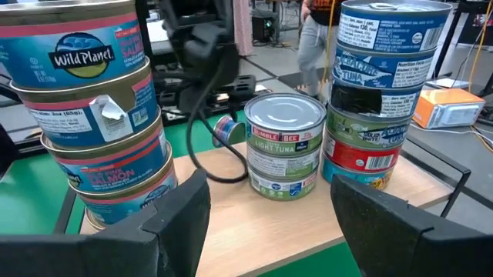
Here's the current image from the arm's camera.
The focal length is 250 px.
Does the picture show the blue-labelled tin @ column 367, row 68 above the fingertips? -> Yes
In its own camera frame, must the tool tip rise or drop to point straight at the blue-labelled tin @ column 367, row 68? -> Up
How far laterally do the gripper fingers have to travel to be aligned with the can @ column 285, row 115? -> 26 millimetres to the right
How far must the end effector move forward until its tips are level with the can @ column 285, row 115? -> 148 millimetres
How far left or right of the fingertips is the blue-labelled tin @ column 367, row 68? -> 90 millimetres to the right
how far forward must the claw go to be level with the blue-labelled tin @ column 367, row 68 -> 125 millimetres
